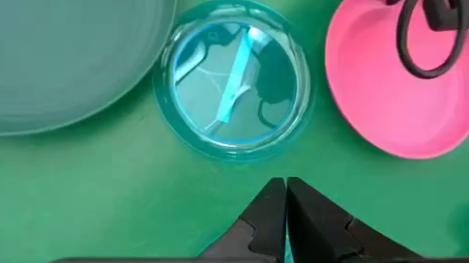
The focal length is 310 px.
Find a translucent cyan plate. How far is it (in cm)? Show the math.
Position in the image: (233, 83)
Edges: (207, 153), (266, 6)
Size in pixels = √((266 − 207)² + (153 − 6)²) = 158 px
True size ≈ 16.0 cm
Depth = focal length × true size / size in pixels = 310 × 16.0 / 158 = 31.4 cm
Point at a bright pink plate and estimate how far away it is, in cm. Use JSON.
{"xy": [413, 115], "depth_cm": 34.7}
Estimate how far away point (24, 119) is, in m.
0.243
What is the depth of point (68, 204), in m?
0.255
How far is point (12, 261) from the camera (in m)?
0.241
